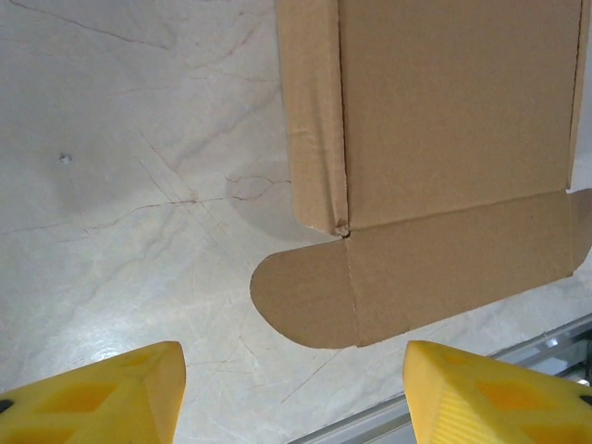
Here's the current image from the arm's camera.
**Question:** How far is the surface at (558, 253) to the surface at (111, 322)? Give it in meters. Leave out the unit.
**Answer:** 0.235

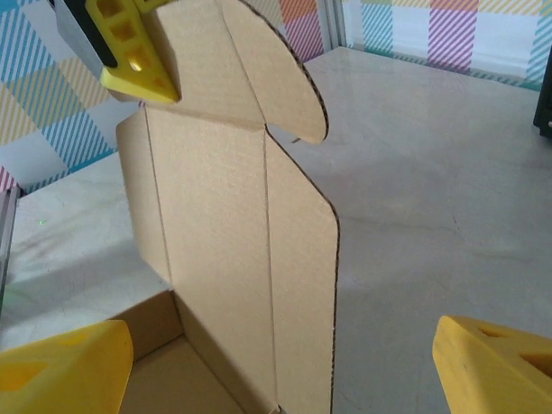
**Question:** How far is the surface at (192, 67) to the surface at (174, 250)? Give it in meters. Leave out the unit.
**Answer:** 0.143

